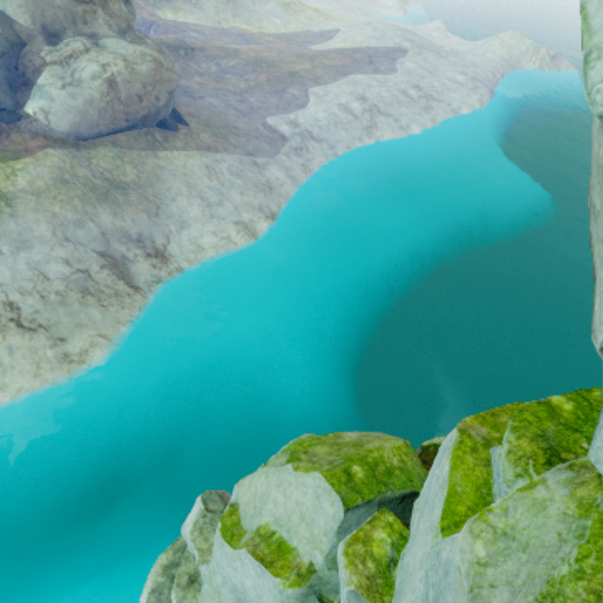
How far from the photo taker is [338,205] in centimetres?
3695

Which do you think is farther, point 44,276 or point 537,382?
point 537,382

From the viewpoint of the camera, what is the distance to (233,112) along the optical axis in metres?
38.7

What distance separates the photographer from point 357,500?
10.2 meters

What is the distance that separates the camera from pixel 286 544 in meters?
11.4

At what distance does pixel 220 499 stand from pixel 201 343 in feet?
39.1

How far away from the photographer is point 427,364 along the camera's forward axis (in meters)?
36.2

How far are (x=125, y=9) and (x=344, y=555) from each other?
36.9m

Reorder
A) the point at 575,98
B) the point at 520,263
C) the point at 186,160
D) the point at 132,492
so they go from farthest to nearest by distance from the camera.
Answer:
1. the point at 575,98
2. the point at 520,263
3. the point at 186,160
4. the point at 132,492

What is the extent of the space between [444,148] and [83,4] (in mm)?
28665

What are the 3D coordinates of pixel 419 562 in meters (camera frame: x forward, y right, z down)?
(6.73, 1.46, 3.02)

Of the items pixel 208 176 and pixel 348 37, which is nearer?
pixel 208 176

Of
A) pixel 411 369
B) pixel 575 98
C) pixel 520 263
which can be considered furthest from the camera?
pixel 575 98

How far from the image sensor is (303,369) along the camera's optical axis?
27.0m

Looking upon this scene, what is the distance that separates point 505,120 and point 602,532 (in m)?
59.0

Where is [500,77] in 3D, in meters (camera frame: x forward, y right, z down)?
(55.76, 23.04, -25.95)

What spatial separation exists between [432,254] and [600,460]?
110 ft

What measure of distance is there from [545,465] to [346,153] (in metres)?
38.3

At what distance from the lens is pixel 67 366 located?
25.1 m

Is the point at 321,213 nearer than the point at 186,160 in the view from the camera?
No

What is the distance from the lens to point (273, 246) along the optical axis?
32.3 m

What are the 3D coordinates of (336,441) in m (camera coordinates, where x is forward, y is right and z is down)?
(11.93, 0.84, 2.86)

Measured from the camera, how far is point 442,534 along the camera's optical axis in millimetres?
6386
